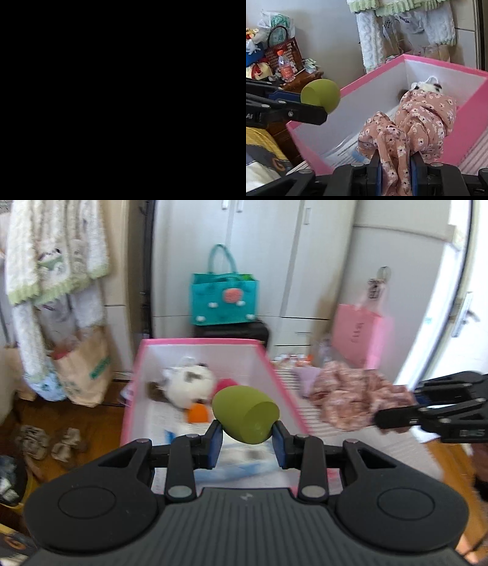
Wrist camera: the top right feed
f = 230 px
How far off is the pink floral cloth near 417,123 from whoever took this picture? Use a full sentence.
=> In camera coordinates, the pink floral cloth near 417,123 has a depth of 13.9 cm.
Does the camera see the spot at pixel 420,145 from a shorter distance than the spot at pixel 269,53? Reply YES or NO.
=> YES
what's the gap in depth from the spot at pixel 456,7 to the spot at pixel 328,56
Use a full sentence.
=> Subtracting the depth of the spot at pixel 456,7 from that of the spot at pixel 328,56 gives 44.6 cm.
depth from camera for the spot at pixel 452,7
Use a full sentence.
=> The scene depth at the spot at pixel 452,7 is 124.8 cm.
